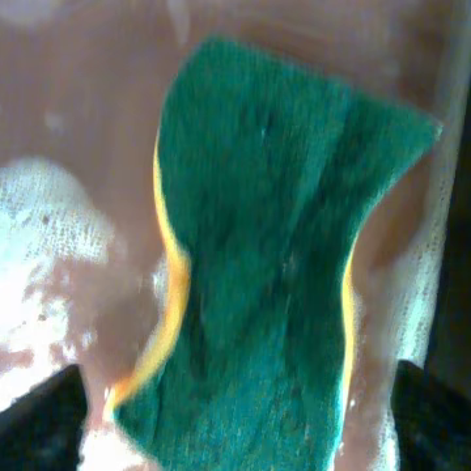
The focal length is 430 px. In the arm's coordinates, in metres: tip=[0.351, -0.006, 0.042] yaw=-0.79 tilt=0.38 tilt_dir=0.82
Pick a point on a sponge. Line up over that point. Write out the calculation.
Sponge: pixel (267, 249)
Going straight down, the gripper lands at: (239, 353)
Offset right in the picture ~ 0.007 m
Offset up in the picture ~ 0.028 m
Picture right, in the arm's axes = (cos(yaw), sin(yaw)) = (cos(-0.79), sin(-0.79)) = (0.704, -0.710)
Picture up, in the arm's axes = (-sin(yaw), cos(yaw)) = (0.710, 0.704)
Move = offset right * picture right + offset up * picture up = 0.007 * (0.704, -0.710) + 0.028 * (0.710, 0.704) = (0.025, 0.015) m
New position = tip + move = (0.351, -0.006) + (0.025, 0.015) = (0.376, 0.009) m
Distance to move = sqrt(0.025**2 + 0.015**2) = 0.029 m
Already lined up (within 0.02 m)? 0.029 >= 0.02, so no
